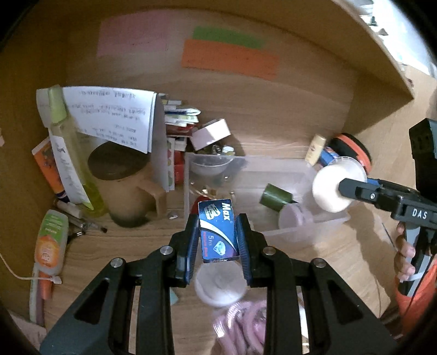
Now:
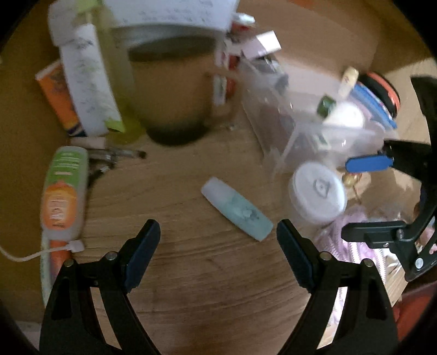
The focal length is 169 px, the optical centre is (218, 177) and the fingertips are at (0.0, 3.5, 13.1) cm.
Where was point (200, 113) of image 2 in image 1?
[140, 210]
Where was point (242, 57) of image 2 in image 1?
[187, 152]
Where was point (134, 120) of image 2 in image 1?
[100, 202]
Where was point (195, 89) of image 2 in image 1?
[133, 195]
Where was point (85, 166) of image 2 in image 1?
[66, 228]
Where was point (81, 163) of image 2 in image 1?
[63, 226]
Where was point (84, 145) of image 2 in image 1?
[66, 211]
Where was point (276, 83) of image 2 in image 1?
[224, 169]
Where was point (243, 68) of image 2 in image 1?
[188, 161]
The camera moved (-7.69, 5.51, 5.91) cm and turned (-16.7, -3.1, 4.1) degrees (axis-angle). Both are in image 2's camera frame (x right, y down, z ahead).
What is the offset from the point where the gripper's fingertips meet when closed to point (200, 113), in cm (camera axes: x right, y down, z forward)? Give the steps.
In image 1: (140, 210)
Lens distortion: too large to triangulate
Depth by eye ≈ 16.6 cm
Right of the camera ≈ -1.9 cm
Down from the camera ≈ -6.7 cm
Offset = (right, down, depth) - fingertips = (-1.9, -6.7, 16.6) - (0.0, 3.5, 13.1) = (-1.9, -10.2, 3.5) cm
If I closed now, would that point be between the fingertips? no
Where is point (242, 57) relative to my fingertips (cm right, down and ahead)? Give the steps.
In image 1: (187, 152)
Lens distortion: too large to triangulate
Depth by eye ≈ 19.3 cm
Right of the camera ≈ 3.4 cm
Down from the camera ≈ -16.9 cm
Offset = (right, down, depth) - fingertips = (3.4, -16.9, 19.3) - (0.0, 3.5, 13.1) = (3.4, -20.4, 6.2) cm
If I closed now, would that point be between the fingertips? no
